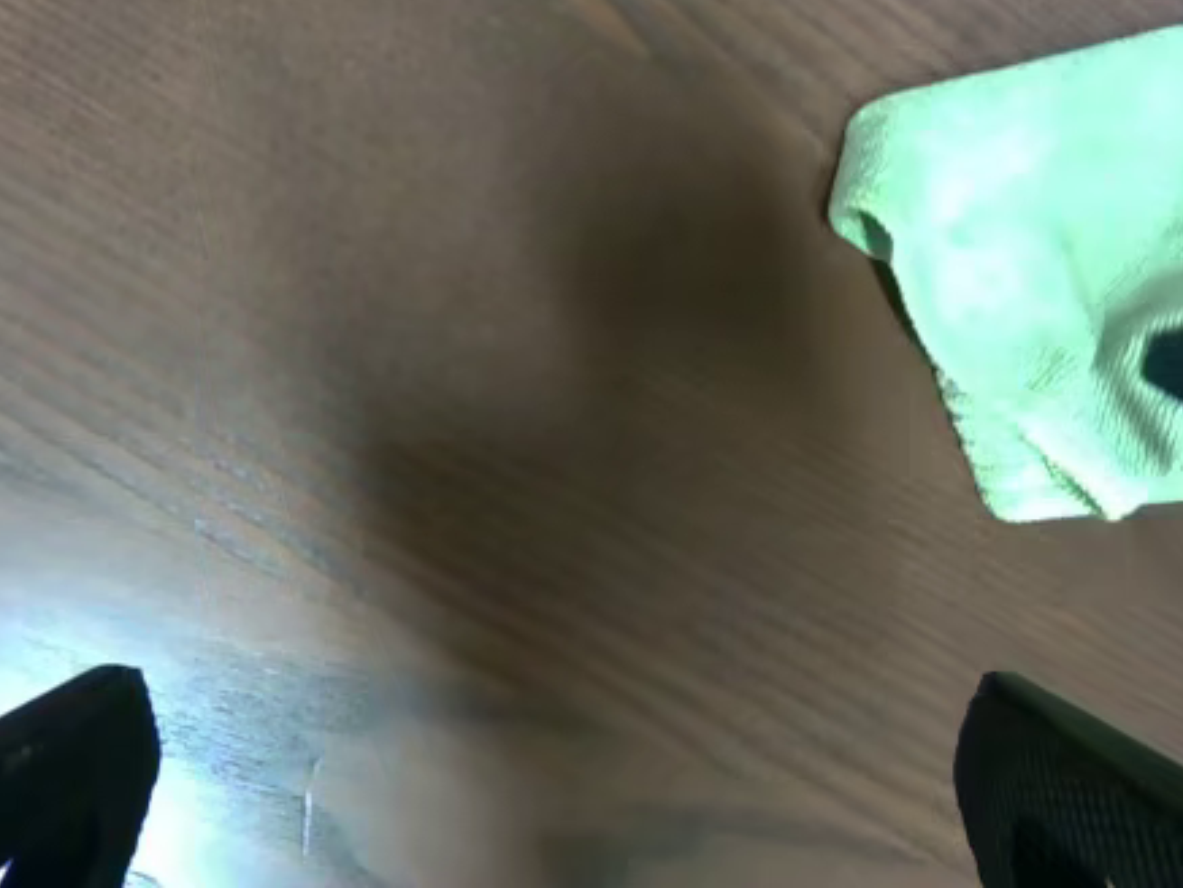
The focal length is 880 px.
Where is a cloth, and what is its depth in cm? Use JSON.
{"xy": [1111, 193], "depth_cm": 28.6}
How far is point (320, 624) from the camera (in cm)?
22.0
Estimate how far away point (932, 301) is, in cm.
26.8
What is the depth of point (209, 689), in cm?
21.2
